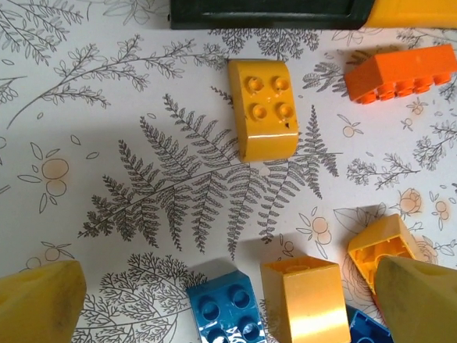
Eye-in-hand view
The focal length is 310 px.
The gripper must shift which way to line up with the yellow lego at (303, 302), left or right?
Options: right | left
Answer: right
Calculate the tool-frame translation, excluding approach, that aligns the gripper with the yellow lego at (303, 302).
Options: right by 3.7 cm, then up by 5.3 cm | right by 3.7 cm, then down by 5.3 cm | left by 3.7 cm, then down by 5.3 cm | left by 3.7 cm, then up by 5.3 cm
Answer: right by 3.7 cm, then down by 5.3 cm
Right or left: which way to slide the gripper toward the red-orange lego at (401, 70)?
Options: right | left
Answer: right
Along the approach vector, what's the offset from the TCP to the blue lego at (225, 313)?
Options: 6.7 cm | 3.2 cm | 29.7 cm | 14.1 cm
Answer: 3.2 cm
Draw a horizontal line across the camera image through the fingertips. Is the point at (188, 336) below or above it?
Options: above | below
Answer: below
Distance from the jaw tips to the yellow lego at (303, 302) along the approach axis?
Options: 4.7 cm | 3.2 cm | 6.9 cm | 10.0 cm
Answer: 3.2 cm
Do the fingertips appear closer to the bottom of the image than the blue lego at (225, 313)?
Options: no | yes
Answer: no
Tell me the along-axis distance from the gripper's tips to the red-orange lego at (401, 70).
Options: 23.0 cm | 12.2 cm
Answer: 12.2 cm
